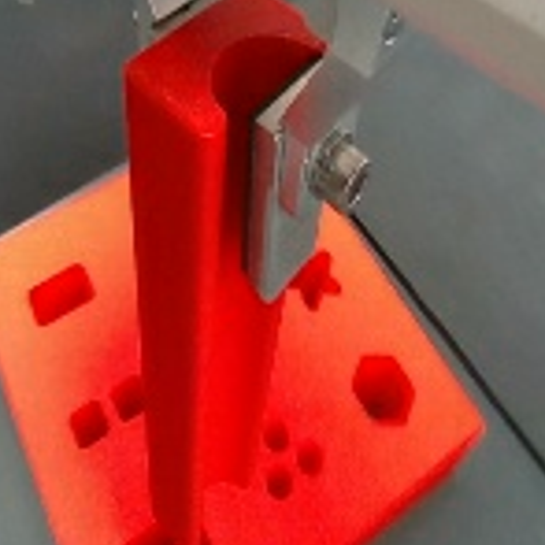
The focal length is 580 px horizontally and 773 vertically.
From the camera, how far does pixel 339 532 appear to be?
297 mm

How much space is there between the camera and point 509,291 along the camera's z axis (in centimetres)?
40.1

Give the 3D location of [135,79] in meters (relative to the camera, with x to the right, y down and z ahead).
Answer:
(-0.029, -0.030, 0.122)

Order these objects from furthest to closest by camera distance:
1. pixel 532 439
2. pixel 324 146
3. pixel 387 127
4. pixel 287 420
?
1. pixel 387 127
2. pixel 532 439
3. pixel 287 420
4. pixel 324 146

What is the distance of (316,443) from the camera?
0.319m

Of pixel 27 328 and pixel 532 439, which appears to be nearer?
pixel 27 328

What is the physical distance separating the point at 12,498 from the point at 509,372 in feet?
1.062

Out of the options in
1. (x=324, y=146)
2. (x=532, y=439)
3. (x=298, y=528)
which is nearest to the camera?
(x=324, y=146)

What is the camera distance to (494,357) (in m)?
0.403

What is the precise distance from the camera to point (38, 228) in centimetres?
36.2

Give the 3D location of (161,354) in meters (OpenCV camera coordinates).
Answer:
(-0.032, 0.018, 0.165)

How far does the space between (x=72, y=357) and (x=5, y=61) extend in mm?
165

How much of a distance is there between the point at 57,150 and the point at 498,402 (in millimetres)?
340

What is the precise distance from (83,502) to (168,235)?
19.0cm

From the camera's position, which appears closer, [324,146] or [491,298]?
[324,146]

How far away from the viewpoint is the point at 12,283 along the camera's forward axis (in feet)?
1.114

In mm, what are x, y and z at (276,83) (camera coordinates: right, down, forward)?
(1, -33, 138)

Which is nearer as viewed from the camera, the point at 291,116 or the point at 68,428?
the point at 291,116

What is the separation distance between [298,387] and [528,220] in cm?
18.0

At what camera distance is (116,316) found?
339 mm

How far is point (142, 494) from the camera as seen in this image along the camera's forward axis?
291 mm

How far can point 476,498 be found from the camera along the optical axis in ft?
1.217
